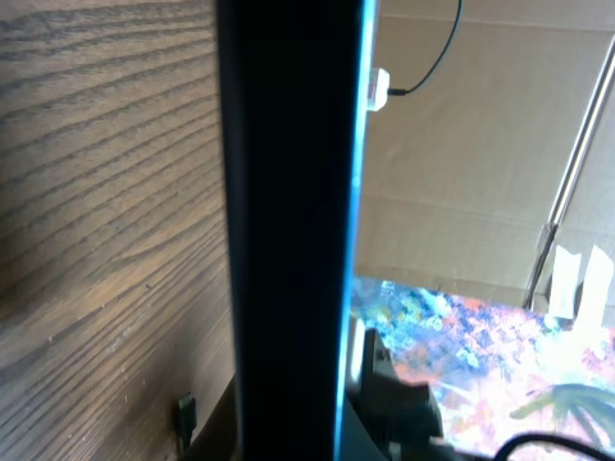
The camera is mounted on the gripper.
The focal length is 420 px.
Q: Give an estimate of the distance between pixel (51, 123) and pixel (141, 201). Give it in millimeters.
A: 51 mm
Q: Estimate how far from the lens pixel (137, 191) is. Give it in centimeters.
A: 15.5 cm
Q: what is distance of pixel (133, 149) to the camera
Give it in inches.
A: 5.9 in
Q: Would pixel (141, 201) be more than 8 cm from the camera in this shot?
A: yes
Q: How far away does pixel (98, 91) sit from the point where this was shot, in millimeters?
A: 126 mm
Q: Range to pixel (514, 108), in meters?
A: 0.856 m
